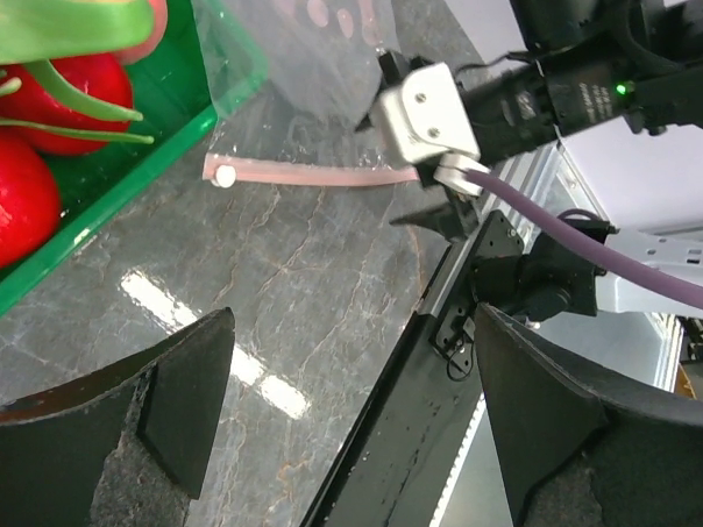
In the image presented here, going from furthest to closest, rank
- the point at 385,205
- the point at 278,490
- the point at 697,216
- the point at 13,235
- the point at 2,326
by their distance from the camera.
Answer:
the point at 697,216, the point at 385,205, the point at 278,490, the point at 2,326, the point at 13,235

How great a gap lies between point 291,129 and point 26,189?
22.3 cm

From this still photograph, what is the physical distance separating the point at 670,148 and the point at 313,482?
2.052ft

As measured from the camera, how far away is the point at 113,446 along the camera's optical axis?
0.252 feet

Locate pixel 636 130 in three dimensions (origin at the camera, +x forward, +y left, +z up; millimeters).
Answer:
(274, -175, 81)

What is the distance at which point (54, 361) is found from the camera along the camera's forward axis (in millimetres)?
280

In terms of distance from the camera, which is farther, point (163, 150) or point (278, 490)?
point (278, 490)

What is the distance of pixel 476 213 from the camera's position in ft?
1.100

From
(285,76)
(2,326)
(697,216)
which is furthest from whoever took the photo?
(697,216)

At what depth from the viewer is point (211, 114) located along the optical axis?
0.292 meters

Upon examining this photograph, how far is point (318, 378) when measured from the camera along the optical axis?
1.274ft

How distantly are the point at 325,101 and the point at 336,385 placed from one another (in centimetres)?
26.0

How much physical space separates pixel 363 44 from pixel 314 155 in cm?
14.5

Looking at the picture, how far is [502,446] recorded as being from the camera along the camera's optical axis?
4.75 inches

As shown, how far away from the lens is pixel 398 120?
0.244 metres

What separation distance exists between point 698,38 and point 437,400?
0.359 meters

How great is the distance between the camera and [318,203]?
16.12 inches

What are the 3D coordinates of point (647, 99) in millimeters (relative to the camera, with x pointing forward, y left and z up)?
(251, -166, 92)

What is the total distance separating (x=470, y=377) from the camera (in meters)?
0.497

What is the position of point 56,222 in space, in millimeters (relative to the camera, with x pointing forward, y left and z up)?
(242, 157, 22)

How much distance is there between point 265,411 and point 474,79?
46.8cm

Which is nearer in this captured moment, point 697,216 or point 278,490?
point 278,490

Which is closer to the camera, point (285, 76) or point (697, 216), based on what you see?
point (285, 76)
